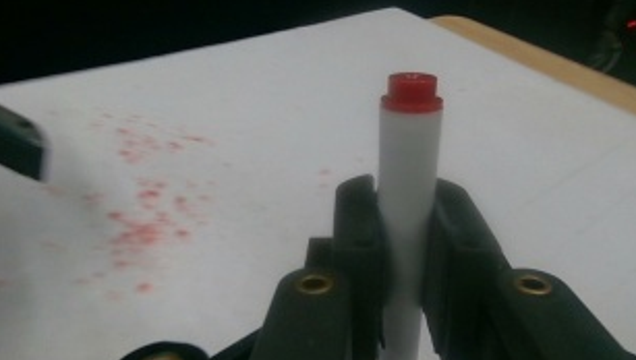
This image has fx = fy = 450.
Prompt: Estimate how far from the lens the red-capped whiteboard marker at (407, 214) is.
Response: 8.5 cm.

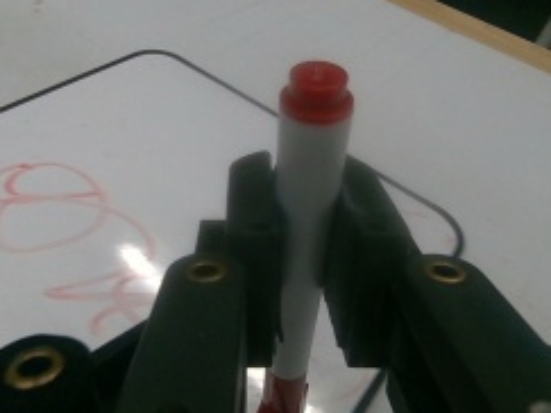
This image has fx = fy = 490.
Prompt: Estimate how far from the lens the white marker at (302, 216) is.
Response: 8.7 cm.

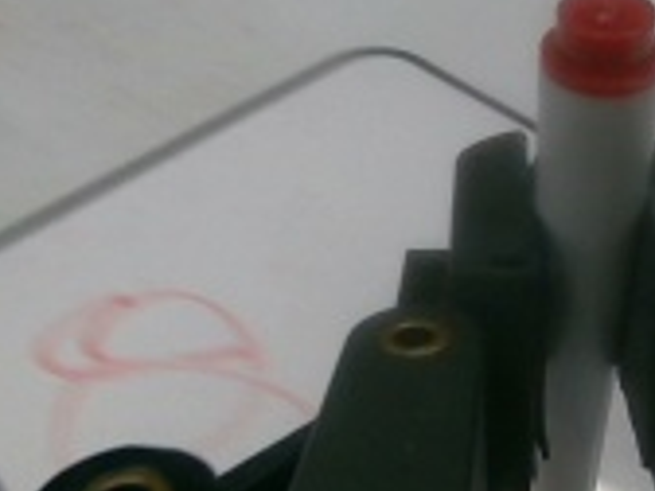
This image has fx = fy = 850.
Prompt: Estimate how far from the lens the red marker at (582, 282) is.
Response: 8.5 cm.

